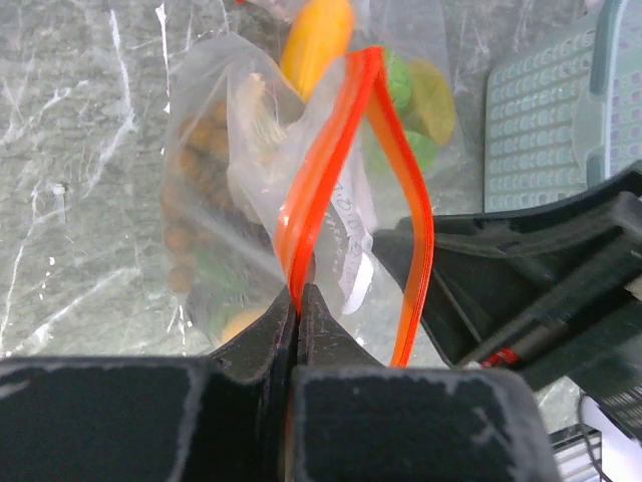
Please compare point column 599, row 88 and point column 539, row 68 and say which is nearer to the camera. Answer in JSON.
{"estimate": "point column 599, row 88"}
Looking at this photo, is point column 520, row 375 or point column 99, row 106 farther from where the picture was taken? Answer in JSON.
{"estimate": "point column 99, row 106"}
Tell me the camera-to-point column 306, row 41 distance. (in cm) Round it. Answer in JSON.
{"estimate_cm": 35}
